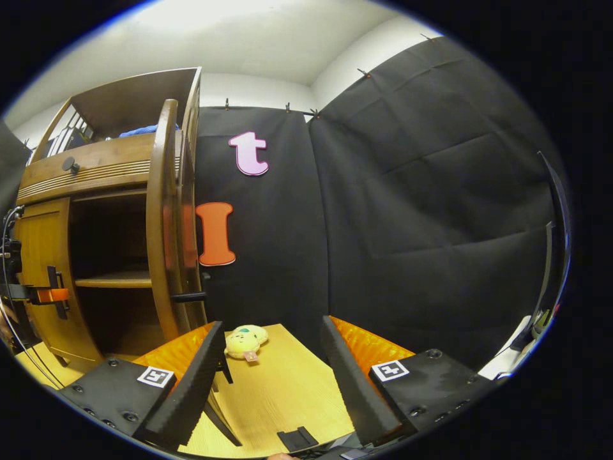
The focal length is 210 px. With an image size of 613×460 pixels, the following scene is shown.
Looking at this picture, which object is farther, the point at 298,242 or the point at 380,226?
the point at 298,242

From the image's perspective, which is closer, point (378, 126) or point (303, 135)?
point (378, 126)

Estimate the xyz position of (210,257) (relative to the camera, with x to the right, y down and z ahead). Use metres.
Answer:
(-0.464, 0.151, 0.911)

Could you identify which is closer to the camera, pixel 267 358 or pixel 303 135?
pixel 267 358

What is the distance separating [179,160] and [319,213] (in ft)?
2.726

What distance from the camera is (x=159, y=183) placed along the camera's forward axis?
4.78 inches

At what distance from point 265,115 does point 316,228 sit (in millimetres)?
907

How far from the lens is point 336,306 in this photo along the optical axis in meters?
1.000

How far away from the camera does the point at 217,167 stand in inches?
37.78

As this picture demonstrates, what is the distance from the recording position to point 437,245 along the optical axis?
625 millimetres

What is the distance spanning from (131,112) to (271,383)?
128.6 cm

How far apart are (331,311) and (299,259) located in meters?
0.369

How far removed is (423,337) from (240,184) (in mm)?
1160

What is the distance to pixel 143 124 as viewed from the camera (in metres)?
0.603

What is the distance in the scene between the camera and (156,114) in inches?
22.81

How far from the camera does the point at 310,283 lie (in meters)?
1.043

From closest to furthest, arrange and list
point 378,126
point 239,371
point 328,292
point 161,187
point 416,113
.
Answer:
point 161,187
point 239,371
point 416,113
point 378,126
point 328,292

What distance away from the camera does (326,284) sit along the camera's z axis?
1059mm

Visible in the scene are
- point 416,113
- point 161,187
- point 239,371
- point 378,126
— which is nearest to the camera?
point 161,187

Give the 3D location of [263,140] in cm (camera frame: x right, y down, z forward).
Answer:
(-23.3, -60.9, 109.6)

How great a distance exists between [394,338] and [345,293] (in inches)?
14.31

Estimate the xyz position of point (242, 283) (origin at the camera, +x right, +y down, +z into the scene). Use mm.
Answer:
(-312, 303, 951)

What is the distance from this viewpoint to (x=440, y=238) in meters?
0.618
